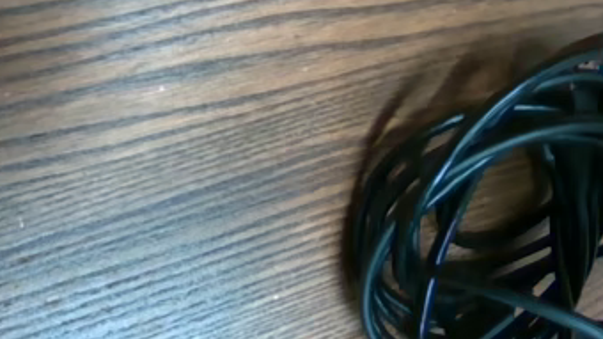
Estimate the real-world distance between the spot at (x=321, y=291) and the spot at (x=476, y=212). 6.5 cm.
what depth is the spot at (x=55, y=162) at 14.3 cm.
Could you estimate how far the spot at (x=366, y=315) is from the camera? 18.8 cm.
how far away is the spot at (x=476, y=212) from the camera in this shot 21.1 cm.
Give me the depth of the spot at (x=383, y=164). 18.4 cm.
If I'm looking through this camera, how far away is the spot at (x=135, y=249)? 15.9 cm.
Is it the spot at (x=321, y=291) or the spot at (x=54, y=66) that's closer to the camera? The spot at (x=54, y=66).
